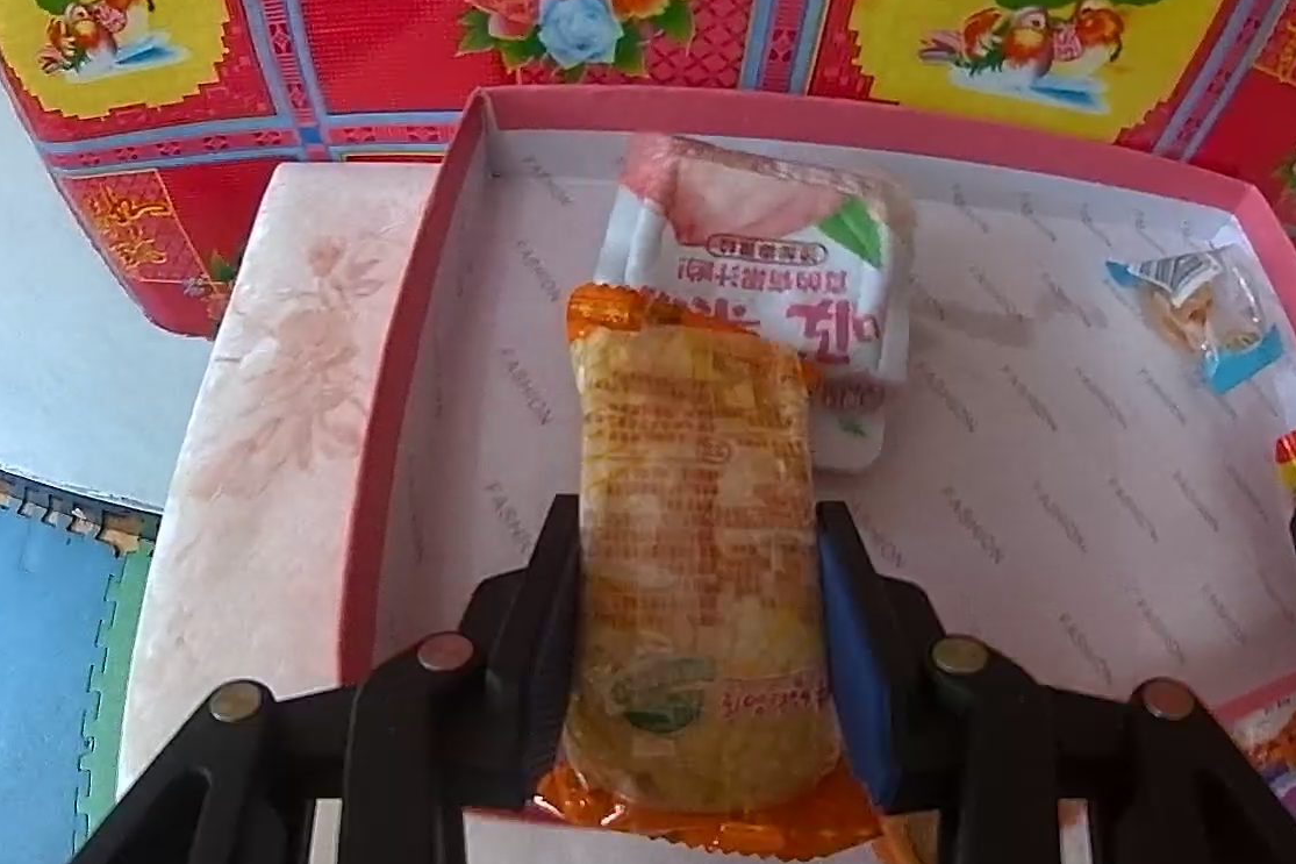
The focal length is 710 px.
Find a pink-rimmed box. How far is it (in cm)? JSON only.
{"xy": [1094, 514], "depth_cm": 16.0}
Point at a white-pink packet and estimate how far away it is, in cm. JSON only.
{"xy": [790, 251], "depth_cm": 15.6}
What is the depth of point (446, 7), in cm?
17.0
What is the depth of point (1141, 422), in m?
0.177
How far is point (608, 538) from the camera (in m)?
0.104
